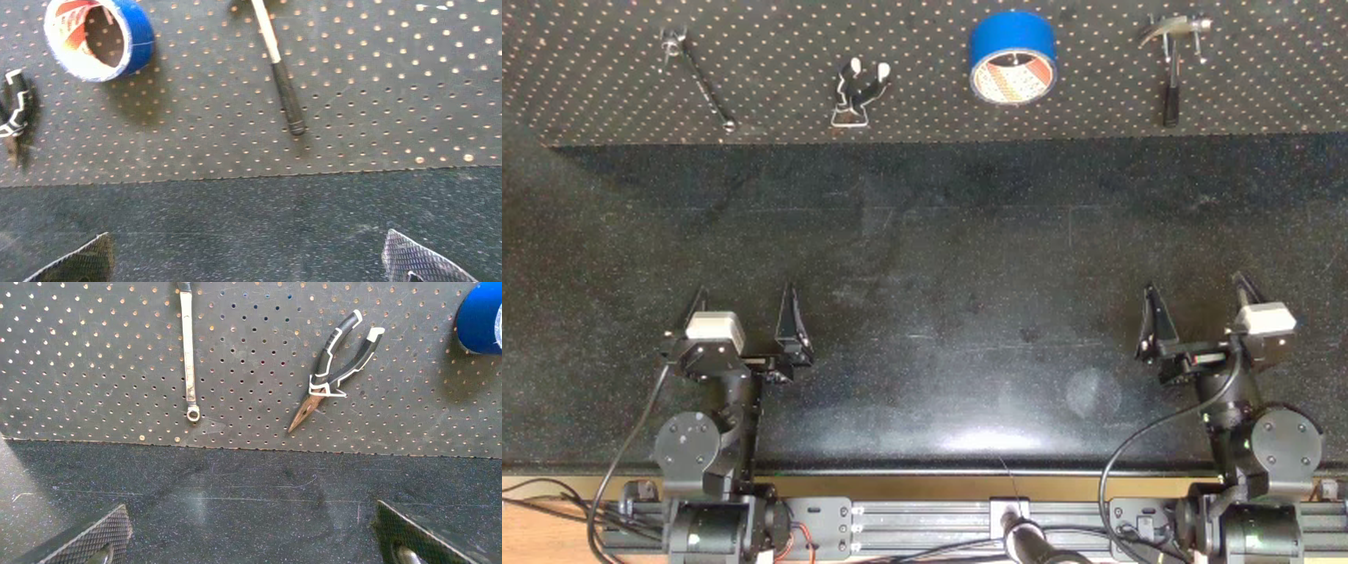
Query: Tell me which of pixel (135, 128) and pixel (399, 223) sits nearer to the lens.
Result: pixel (399, 223)
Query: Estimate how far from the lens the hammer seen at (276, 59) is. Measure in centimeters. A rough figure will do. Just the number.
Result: 31
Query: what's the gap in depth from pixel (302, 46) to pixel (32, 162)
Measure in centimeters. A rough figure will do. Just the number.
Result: 13
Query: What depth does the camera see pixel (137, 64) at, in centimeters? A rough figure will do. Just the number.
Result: 33
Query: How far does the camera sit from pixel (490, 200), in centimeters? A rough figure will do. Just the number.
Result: 29
